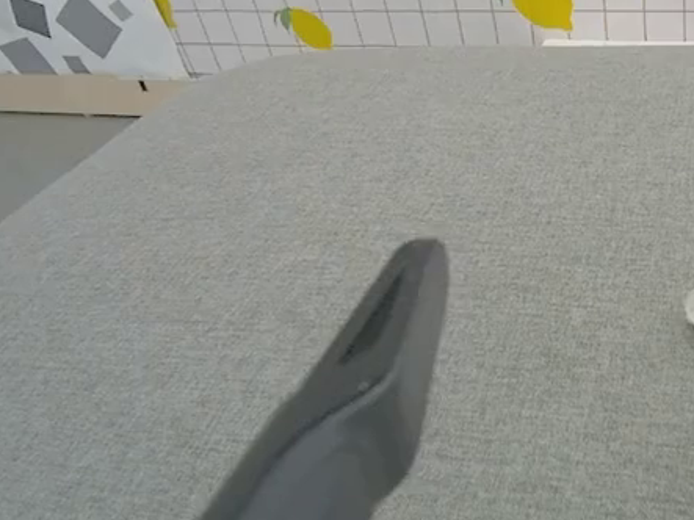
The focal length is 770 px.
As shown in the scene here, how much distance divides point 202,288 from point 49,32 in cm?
118.4

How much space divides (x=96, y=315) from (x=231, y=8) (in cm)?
92.6

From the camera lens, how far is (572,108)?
14.40 inches

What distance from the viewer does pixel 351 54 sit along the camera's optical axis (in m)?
0.520

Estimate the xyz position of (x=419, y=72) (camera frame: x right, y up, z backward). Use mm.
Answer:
(41, 111, -454)

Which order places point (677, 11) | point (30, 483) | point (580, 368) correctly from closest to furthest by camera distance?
point (580, 368), point (30, 483), point (677, 11)

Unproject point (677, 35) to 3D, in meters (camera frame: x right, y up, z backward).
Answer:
(0.404, 0.284, -0.886)

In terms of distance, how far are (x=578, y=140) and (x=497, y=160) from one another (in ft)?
0.128

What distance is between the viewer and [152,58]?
51.95 inches

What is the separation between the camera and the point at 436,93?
0.424m

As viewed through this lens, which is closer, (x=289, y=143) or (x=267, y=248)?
(x=267, y=248)

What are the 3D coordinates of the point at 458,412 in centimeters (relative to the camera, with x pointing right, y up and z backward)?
(3.4, -4.7, -24.0)

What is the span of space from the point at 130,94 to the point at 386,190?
112.4 cm

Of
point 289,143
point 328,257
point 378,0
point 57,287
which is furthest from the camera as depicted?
point 378,0

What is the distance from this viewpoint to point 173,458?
26.5 cm

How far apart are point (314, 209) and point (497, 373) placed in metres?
0.139

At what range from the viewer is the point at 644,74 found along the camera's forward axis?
1.240 feet

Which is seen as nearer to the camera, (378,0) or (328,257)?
(328,257)

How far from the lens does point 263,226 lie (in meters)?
0.358

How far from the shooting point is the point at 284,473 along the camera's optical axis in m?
0.079

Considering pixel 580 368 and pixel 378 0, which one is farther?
pixel 378 0

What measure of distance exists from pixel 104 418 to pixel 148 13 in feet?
3.543

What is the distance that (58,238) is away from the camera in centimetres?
41.0
